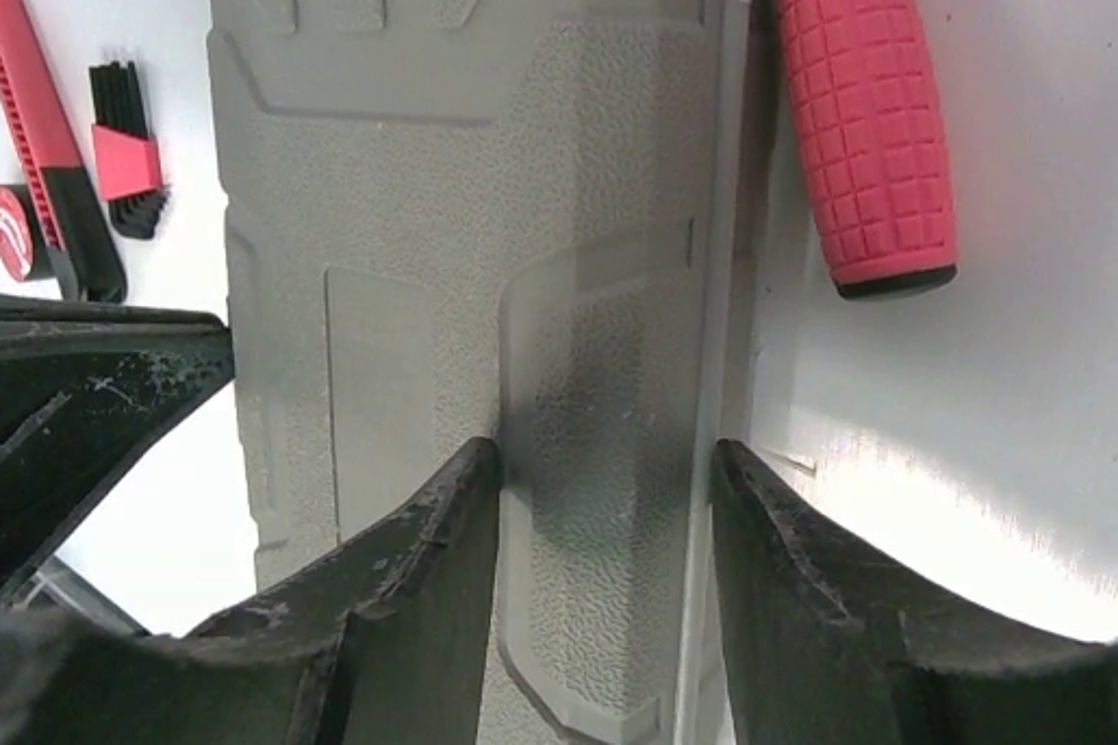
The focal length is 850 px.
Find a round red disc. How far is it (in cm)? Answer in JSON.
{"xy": [11, 229], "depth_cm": 36.4}
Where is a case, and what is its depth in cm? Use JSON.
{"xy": [463, 122], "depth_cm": 13.7}
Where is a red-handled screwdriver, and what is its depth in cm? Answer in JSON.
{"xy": [862, 122], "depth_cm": 12.7}
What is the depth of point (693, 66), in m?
0.124
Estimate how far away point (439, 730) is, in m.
0.083
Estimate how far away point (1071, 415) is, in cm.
13.6
